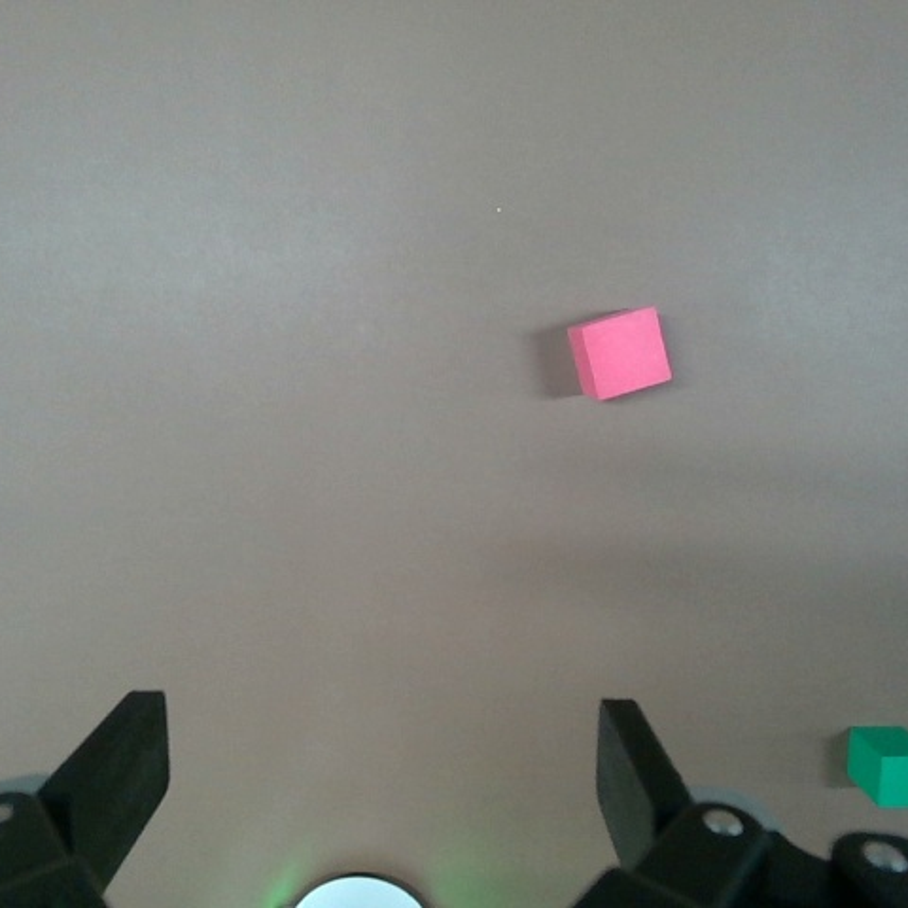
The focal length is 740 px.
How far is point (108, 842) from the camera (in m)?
0.125
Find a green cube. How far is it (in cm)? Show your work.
Location: (891, 767)
Opposite edges: (892, 727), (892, 806)
Size in pixels = 806 − 727 = 79 px
True size ≈ 6.9 cm
Depth = focal length × true size ÷ size in pixels = 740 × 6.9 ÷ 79 = 64.6 cm
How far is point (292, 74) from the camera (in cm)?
59.2
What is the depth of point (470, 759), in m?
0.690
